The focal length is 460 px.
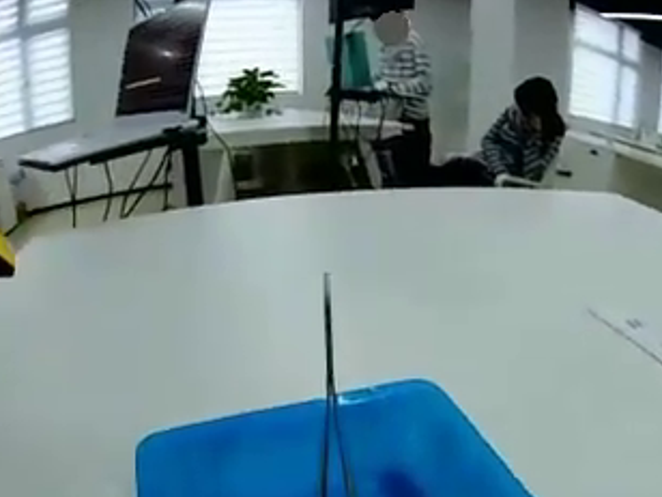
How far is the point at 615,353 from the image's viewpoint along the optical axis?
29.2cm

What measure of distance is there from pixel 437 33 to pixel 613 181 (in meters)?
2.629

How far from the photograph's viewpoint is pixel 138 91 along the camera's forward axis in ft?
2.810

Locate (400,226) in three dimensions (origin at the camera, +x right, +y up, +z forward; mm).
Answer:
(85, 28, 558)

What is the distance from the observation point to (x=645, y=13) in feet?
13.176

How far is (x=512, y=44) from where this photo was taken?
3573 millimetres

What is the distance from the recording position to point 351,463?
0.178 metres

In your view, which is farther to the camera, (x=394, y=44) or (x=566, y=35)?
(x=566, y=35)

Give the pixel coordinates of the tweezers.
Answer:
(332, 407)

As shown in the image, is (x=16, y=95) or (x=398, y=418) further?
(x=16, y=95)

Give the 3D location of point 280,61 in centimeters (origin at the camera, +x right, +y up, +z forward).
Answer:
(-48.5, 183.1, 412.9)

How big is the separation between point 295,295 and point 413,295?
0.323ft

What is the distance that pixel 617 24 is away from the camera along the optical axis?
445.9 cm

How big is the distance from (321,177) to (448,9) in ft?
9.642

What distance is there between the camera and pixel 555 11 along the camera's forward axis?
3.561m

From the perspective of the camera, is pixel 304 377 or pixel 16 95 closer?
pixel 304 377

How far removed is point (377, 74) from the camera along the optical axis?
1801mm

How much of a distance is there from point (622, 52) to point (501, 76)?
98.16 inches
